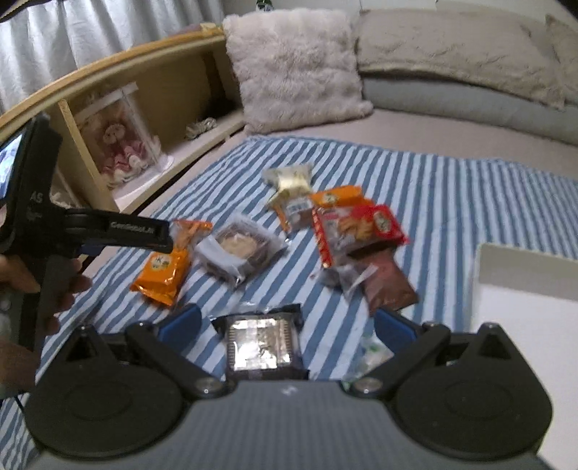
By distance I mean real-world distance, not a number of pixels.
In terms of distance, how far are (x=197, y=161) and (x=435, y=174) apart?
51.4cm

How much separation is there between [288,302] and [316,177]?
247mm

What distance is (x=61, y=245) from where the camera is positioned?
0.475 feet

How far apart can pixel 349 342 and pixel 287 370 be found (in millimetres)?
69

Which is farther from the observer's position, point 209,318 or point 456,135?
point 456,135

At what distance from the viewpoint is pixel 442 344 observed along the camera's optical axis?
0.072 metres

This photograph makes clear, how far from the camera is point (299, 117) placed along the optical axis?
0.630 metres

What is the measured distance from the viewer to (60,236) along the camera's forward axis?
0.466ft

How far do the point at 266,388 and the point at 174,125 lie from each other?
2.894 feet

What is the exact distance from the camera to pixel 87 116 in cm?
36.0

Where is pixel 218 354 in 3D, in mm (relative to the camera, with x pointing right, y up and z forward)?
(-66, -100, 226)

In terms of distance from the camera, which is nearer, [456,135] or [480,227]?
[480,227]

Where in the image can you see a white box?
(523, 274)

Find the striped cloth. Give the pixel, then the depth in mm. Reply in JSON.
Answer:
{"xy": [451, 188], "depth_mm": 354}

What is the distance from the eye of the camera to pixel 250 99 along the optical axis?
0.614 m

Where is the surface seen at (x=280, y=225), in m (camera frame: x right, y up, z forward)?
(-0.012, 0.027, 0.362)

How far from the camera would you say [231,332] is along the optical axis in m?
0.209

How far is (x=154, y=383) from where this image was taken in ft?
0.170

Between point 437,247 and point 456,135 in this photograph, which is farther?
point 456,135

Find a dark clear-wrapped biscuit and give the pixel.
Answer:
(260, 345)
